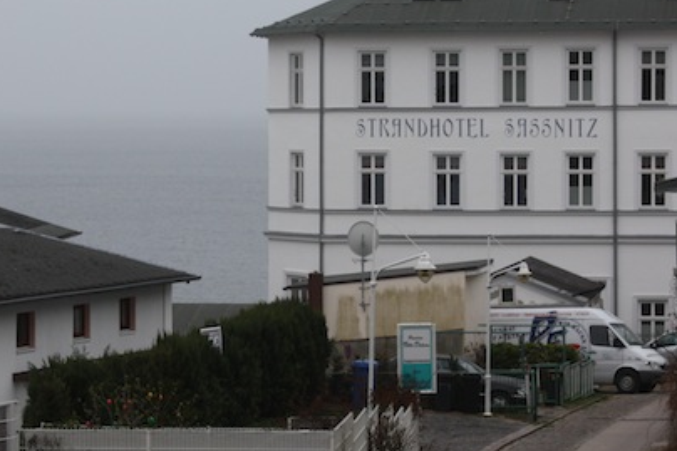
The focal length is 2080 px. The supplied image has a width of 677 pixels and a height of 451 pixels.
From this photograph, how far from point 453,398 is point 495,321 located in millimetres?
11418

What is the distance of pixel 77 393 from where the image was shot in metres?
31.4

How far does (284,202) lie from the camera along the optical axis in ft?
237

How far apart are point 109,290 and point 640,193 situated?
27472 millimetres

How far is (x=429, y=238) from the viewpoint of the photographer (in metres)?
70.5

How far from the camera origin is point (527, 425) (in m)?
42.9

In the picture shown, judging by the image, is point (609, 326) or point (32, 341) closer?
point (32, 341)

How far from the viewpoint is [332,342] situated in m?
45.2

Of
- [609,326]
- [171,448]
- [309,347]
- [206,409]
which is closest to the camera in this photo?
[171,448]

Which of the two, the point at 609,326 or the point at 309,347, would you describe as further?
the point at 609,326

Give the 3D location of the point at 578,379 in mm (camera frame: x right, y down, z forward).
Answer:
(5824, 3735, 50513)

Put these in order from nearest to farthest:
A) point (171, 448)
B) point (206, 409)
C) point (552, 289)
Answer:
point (171, 448) < point (206, 409) < point (552, 289)

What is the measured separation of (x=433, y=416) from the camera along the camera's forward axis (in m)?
43.8

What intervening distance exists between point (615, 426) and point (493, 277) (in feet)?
73.1

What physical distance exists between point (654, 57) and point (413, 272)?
1799cm

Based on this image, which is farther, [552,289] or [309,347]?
[552,289]

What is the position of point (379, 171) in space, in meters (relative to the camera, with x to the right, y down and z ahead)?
(1.40, -1.83, 71.04)

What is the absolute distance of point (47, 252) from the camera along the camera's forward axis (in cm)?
4875

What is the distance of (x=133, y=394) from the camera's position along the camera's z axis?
101ft

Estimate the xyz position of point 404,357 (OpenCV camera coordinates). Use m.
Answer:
(1.28, 2.56, 40.23)

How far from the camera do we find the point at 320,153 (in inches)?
2800

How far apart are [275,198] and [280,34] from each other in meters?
5.73

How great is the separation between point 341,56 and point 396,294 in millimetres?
18416
